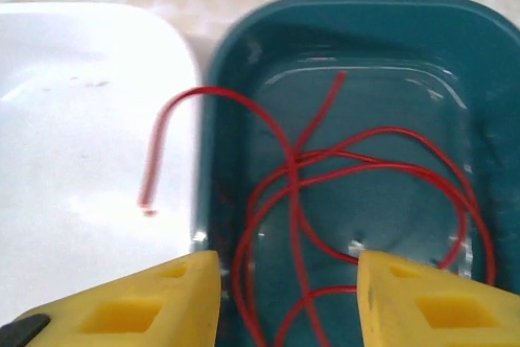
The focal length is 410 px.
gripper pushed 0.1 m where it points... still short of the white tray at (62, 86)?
Yes
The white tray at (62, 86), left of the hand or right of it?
Left
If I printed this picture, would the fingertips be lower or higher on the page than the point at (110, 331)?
Higher
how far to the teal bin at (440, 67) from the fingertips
19.4 cm
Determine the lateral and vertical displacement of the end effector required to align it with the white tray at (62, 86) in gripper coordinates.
Left by 14.6 cm, down by 2.5 cm
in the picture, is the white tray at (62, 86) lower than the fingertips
No
